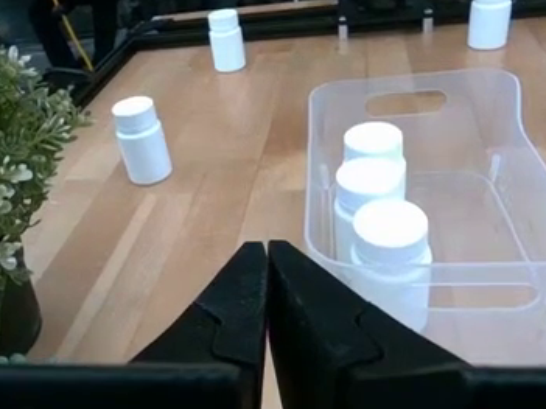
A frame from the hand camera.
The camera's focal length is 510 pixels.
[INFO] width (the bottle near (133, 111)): 3.9 centimeters
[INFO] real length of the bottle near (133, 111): 7.9 centimeters
